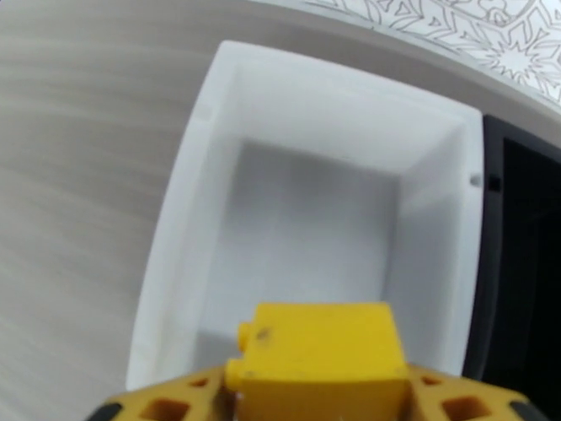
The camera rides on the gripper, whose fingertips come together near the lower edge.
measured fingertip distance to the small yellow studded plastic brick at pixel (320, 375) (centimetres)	2.1
